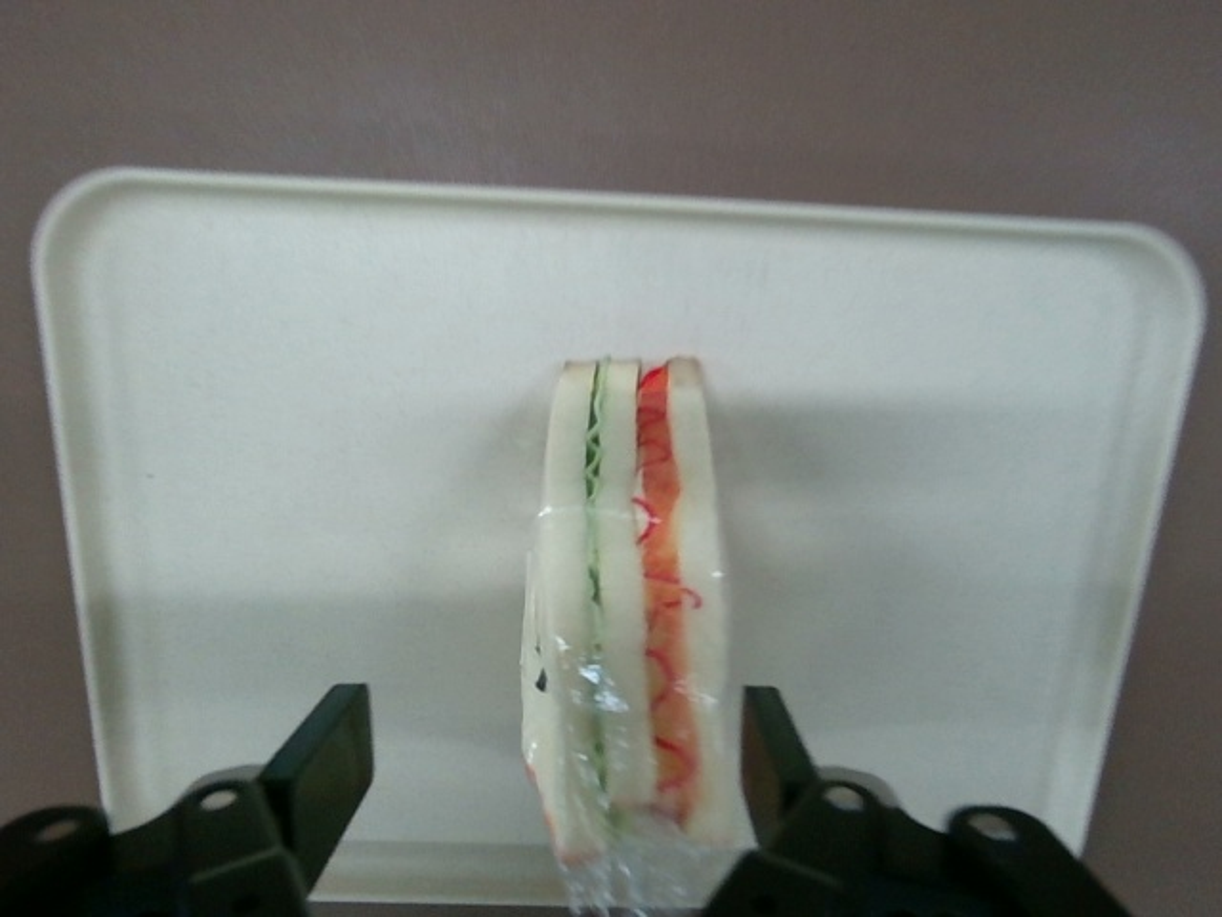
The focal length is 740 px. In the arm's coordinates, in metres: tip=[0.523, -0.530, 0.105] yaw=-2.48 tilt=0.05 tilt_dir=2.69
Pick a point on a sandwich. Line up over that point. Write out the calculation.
Sandwich: pixel (632, 633)
Going straight down, the gripper lands at: (566, 646)
Offset right in the image: about 0.018 m
Offset up in the image: about 0.002 m
Image right, in the arm's axes = (cos(yaw), sin(yaw)) = (cos(-2.48), sin(-2.48)) = (-0.789, -0.614)
Image up, in the arm's axes = (-sin(yaw), cos(yaw)) = (0.614, -0.789)
Move = offset right * image right + offset up * image up = 0.018 * (-0.789, -0.614) + 0.002 * (0.614, -0.789) = (-0.013, -0.013) m
Target = tip + move = (0.523, -0.530) + (-0.013, -0.013) = (0.510, -0.543) m
Length of the move = sqrt((-0.013)^2 + (-0.013)^2) = 0.018 m
Lined up already (within 0.02 m)? 0.018 < 0.02, so yes
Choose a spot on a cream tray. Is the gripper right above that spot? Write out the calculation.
Cream tray: pixel (249, 383)
Going straight down, the gripper lands at: (566, 646)
Offset right in the image: about -0.107 m
Offset up in the image: about 0.063 m
Image right, in the arm's axes = (cos(yaw), sin(yaw)) = (cos(-2.48), sin(-2.48)) = (-0.789, -0.614)
Image up, in the arm's axes = (-sin(yaw), cos(yaw)) = (0.614, -0.789)
Move = offset right * image right + offset up * image up = -0.107 * (-0.789, -0.614) + 0.063 * (0.614, -0.789) = (0.123, 0.016) m
Target = tip + move = (0.523, -0.530) + (0.123, 0.016) = (0.646, -0.514) m
Length of the move = sqrt(0.123^2 + 0.016^2) = 0.124 m
Lined up (within 0.02 m)? 0.124 >= 0.02, so no
